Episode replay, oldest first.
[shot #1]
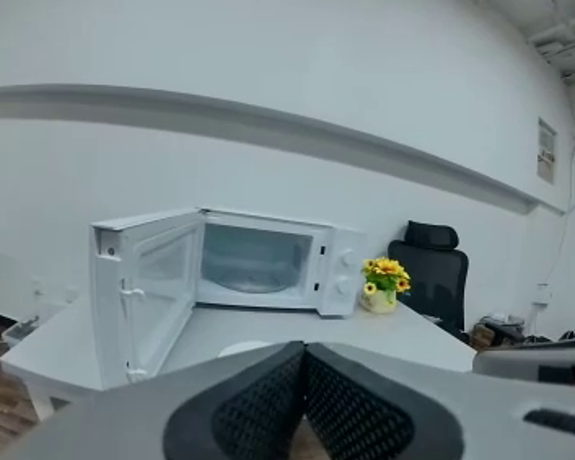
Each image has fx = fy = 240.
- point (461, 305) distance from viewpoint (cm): 120
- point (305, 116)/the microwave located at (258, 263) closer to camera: microwave located at (258, 263)
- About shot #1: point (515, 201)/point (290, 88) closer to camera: point (290, 88)
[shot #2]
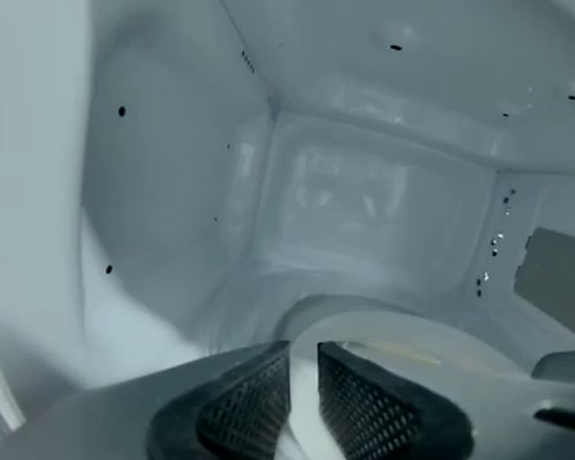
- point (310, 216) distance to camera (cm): 28
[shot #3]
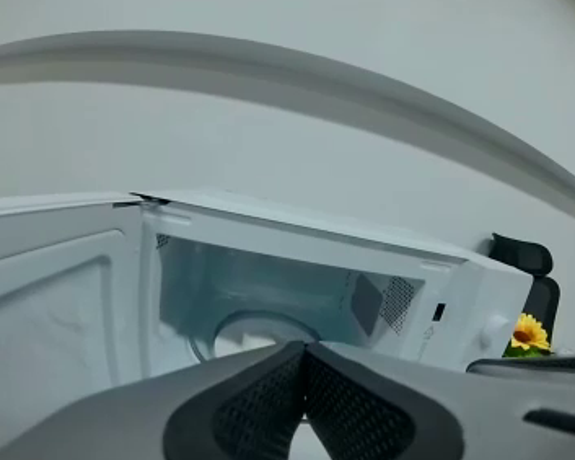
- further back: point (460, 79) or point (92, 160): point (92, 160)
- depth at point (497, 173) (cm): 94
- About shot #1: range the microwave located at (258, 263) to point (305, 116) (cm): 76
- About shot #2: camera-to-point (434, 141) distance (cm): 22
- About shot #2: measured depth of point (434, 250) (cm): 27
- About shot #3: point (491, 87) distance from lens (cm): 72
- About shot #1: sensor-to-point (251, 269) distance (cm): 86
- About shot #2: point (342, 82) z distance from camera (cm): 18
